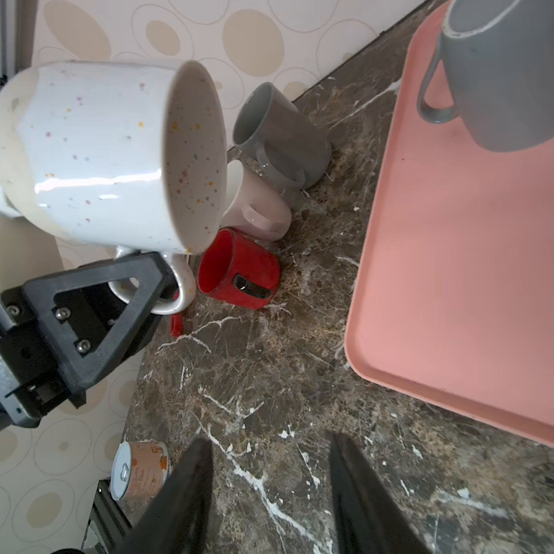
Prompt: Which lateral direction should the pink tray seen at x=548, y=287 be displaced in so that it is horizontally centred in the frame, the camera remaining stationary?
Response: left

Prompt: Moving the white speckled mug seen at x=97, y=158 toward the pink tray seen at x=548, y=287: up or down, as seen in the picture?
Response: down

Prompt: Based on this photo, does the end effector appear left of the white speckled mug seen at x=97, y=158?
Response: No

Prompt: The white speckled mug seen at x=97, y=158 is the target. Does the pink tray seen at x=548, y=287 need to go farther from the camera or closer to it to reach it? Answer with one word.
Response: closer

